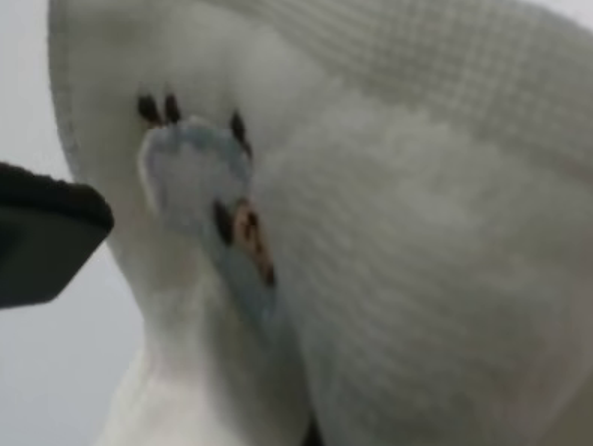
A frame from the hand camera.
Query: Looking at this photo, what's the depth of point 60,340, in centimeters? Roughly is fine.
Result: About 33cm.
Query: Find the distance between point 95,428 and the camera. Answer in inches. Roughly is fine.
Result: Looks like 12in.
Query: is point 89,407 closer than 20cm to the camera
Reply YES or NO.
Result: NO.
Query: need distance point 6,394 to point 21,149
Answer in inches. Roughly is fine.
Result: Roughly 4in.
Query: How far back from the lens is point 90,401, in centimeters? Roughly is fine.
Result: Roughly 31cm from the viewpoint.
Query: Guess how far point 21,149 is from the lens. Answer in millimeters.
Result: Depth: 359mm.
